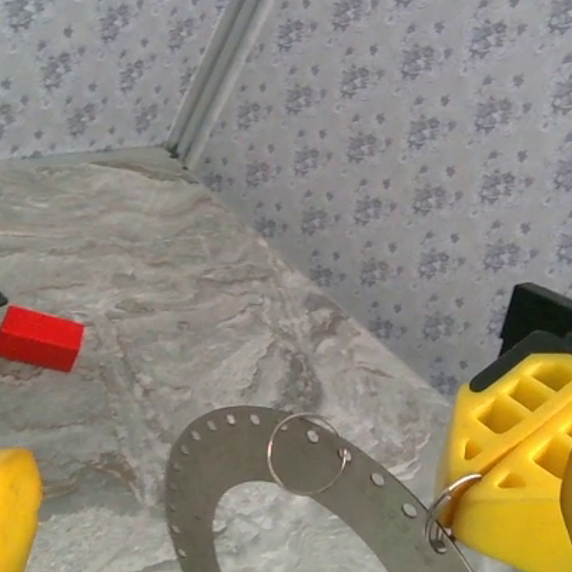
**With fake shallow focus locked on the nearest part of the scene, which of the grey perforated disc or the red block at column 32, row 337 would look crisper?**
The grey perforated disc.

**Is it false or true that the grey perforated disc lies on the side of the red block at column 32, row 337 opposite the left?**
True.

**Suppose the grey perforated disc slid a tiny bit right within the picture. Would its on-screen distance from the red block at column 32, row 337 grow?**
Yes.

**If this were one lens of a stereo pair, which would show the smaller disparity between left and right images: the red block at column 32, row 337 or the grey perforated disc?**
The red block.

